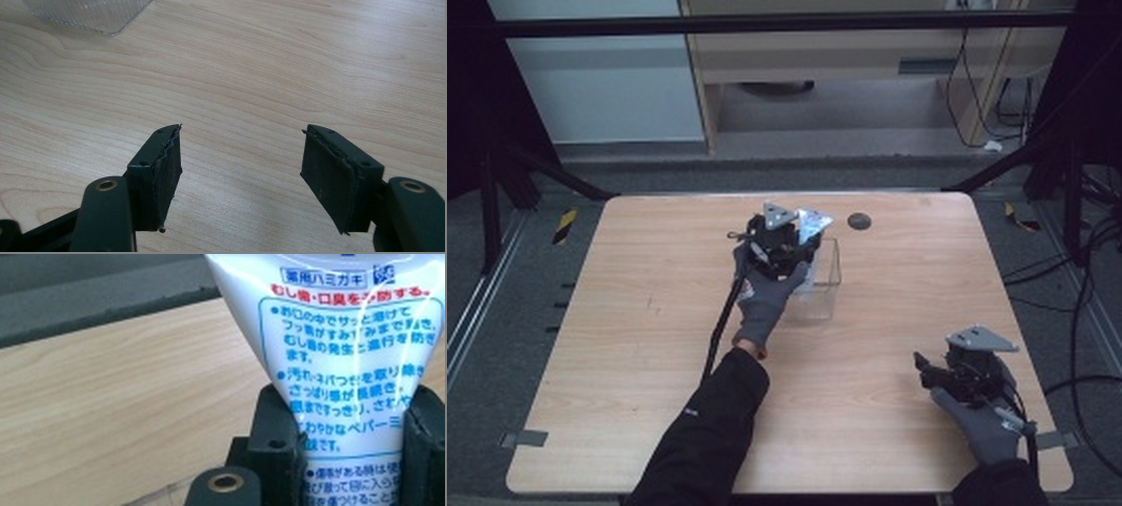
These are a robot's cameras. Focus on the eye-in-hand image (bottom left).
Seen from the camera, which is farther off, the spot at pixel <114, 259> or the spot at pixel <297, 496>?
1: the spot at pixel <114, 259>
2: the spot at pixel <297, 496>
1
What's the spatial distance between the spot at pixel <233, 348> and the tube located at <350, 342>?
1: 125 millimetres
2: 255 millimetres
2
Estimate how far from the lens the tube located at <350, 342> is.
1: 220 millimetres
2: 355 millimetres
3: 137 millimetres
4: 85 millimetres
4
How far does the camera sit from the spot at pixel <364, 352>?
1: 46 millimetres
2: 153 millimetres
3: 25 millimetres
4: 84 millimetres
4
